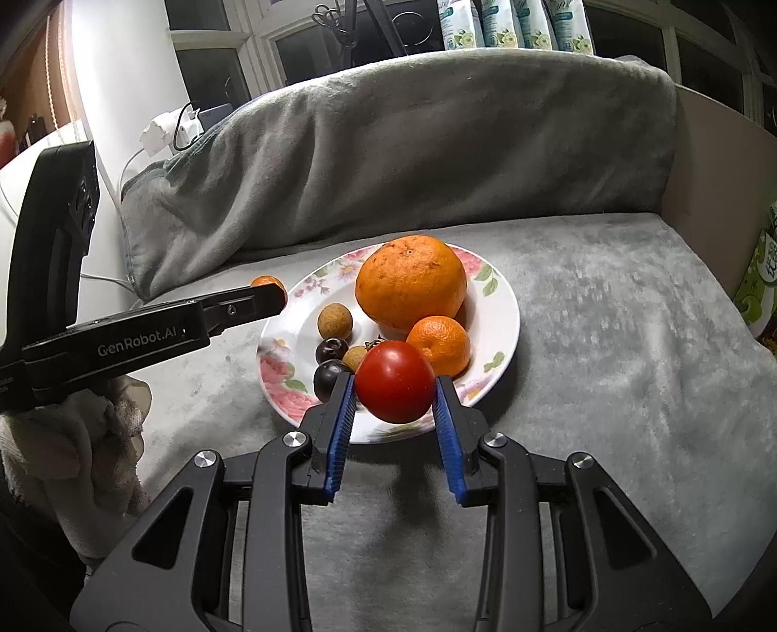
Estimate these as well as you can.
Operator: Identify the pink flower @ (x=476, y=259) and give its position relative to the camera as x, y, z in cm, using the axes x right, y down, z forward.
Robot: (6.4, -3.6, 21.8)
